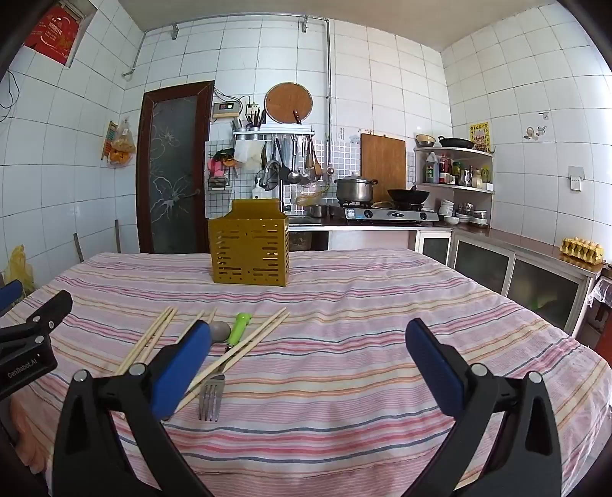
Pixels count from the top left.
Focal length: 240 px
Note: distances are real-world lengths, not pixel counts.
How far does the point at (494, 155) sit from the point at (114, 247)?
Answer: 3.32 m
Compute the depth of the point at (494, 155) in camera coordinates.
Answer: 1.41 m
What is the distance between the camera and the point at (327, 350)?
Answer: 0.26 m
How far does the point at (323, 73) lie from the point of view of this shot?
Answer: 1.55 m
